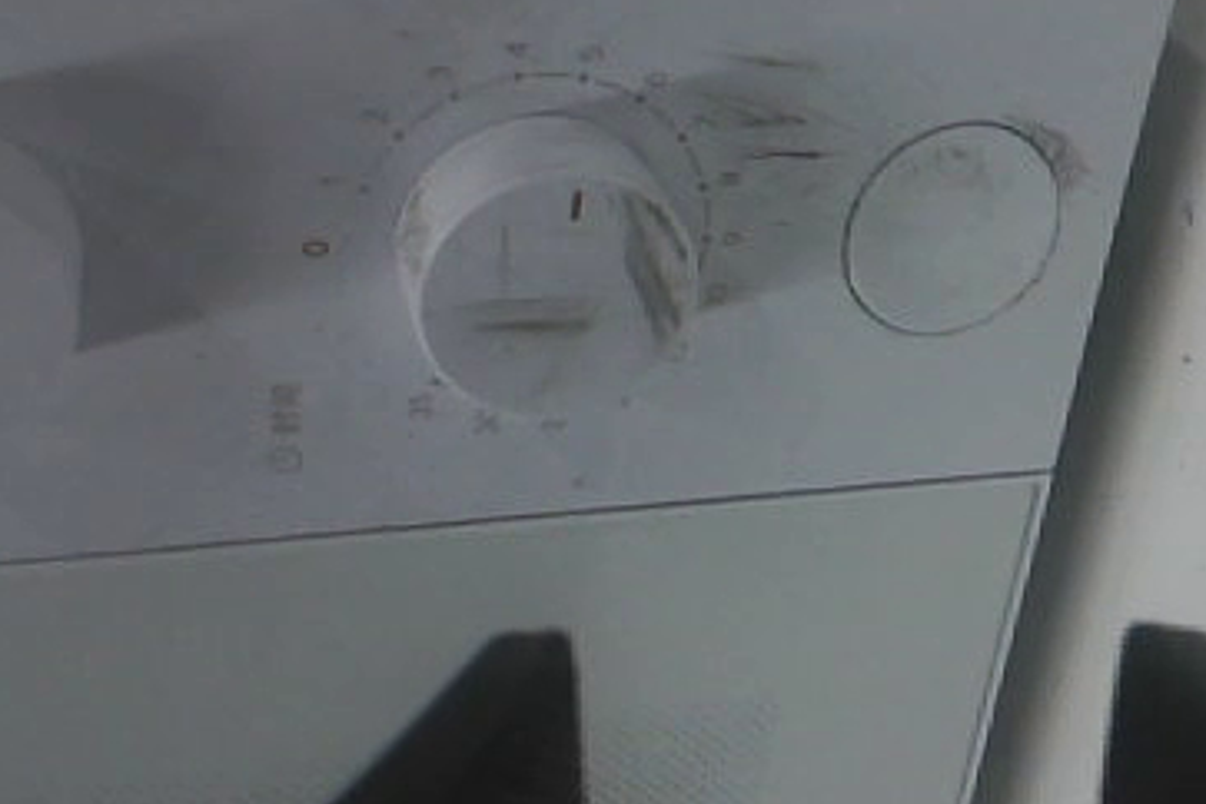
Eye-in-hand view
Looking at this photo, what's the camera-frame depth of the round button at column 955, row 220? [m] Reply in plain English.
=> Somewhere near 0.248 metres.
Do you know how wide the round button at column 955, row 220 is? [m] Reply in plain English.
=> It's about 0.035 metres across.
